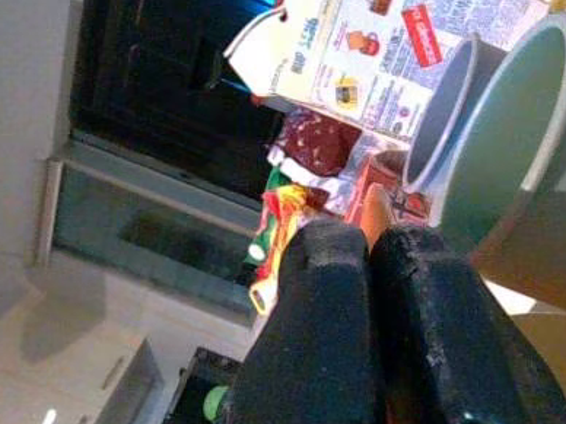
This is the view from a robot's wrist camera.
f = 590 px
What's the range from the camera to point <215, 26>? [millimeters] Roughly is fine. Digits only. 671
Camera distance of point <333, 168>? [millimeters] Roughly is fine. Digits only. 555
How far from the camera would you say point <257, 25> is? [millimeters] Roughly is fine. Digits only. 479
Point <476, 163> to point <333, 168>, how far? [millimeters] Roughly is fine. Digits only. 355
How far does point <245, 381> lie from the point of view of this shot? [millimeters] Roughly is fine. Digits only. 64
Is point <432, 274> located more distant from the camera compared to point <552, 191>? No
